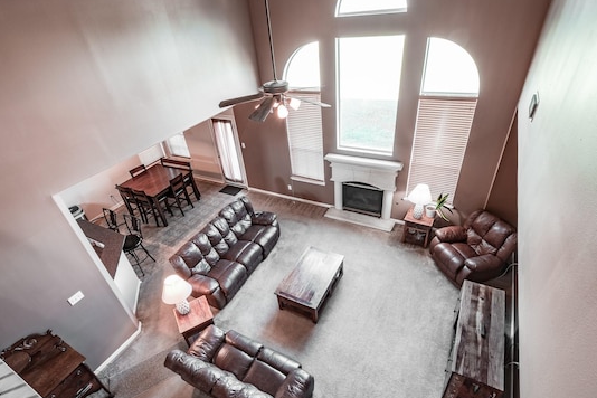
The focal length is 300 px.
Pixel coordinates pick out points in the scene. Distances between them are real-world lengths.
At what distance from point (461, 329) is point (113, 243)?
5.74 m

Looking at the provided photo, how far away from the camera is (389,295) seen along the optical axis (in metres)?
5.03

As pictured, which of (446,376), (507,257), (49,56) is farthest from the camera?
(507,257)

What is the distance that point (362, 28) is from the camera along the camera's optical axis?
5.05 meters

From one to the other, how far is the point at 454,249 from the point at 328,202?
2.92m

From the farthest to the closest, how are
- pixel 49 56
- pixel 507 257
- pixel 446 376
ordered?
pixel 507 257, pixel 446 376, pixel 49 56

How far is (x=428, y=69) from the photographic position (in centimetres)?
505

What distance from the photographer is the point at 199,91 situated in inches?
193

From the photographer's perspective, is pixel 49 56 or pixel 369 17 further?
pixel 369 17

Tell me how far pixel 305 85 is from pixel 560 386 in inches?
231

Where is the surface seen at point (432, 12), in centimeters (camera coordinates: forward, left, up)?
(456, -198, 276)

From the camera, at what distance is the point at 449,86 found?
16.6 ft

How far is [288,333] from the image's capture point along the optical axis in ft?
14.9

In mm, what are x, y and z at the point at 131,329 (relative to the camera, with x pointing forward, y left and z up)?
(4595, 2637, -2058)

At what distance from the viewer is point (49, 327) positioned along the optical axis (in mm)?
3592

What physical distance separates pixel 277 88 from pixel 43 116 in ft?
8.29

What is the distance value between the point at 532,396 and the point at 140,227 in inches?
301

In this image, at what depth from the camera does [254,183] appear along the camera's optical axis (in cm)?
816

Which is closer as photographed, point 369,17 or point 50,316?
point 50,316

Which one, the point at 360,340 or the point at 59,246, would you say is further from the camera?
the point at 360,340

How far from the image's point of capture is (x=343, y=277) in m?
5.41

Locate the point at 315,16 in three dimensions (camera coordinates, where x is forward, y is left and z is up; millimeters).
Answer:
(5227, -293, 3135)

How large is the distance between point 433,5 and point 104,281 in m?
6.16
